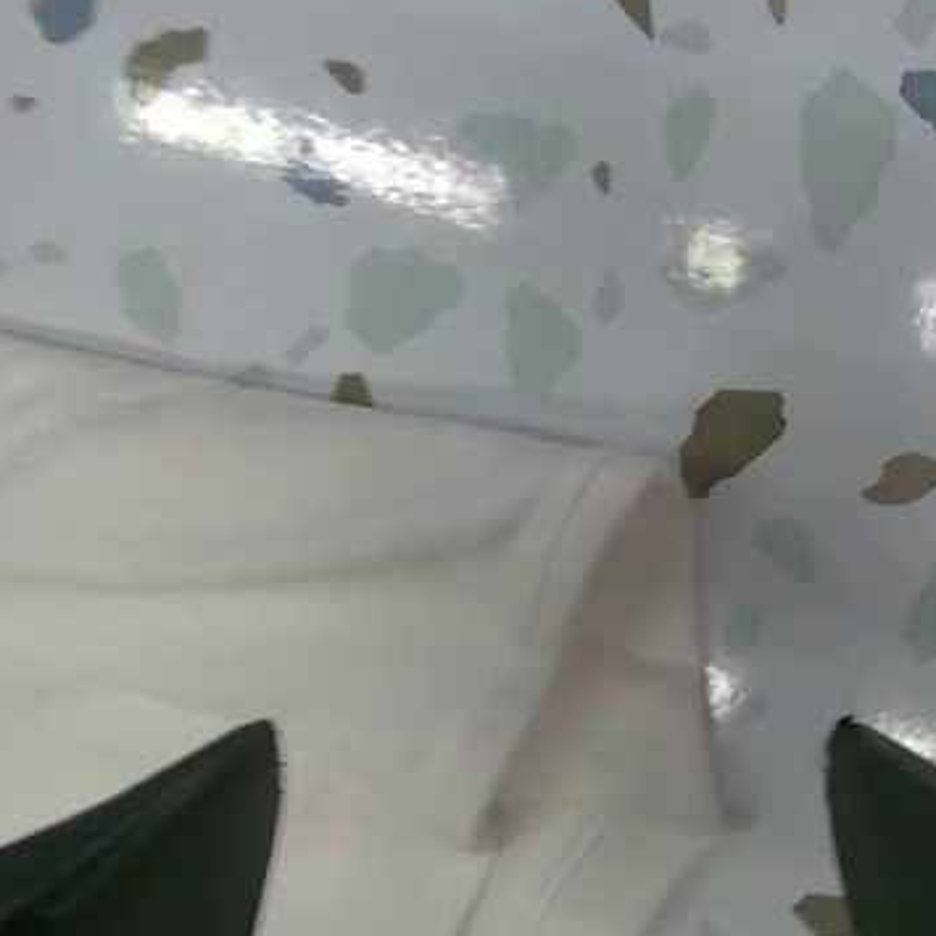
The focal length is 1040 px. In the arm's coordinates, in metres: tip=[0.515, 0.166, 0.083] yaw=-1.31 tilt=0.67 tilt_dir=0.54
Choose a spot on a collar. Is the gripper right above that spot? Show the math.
Collar: pixel (568, 842)
Spot straight below the gripper: (619, 642)
Error right in the image ≈ -0.011 m
Error up in the image ≈ -0.046 m
Image right, in the arm's axes = (cos(yaw), sin(yaw)) = (cos(-1.31), sin(-1.31)) = (0.258, -0.966)
Image up, in the arm's axes = (-sin(yaw), cos(yaw)) = (0.966, 0.258)
Move = error right * image right + error up * image up = -0.011 * (0.258, -0.966) + (-0.046) * (0.966, 0.258) = (-0.047, -0.001) m
Goal = tip + move = (0.515, 0.166) + (-0.047, -0.001) = (0.468, 0.165) m
Length of the move = sqrt((-0.047)^2 + (-0.001)^2) = 0.047 m
Lined up (within 0.02 m)? 0.047 >= 0.02, so no
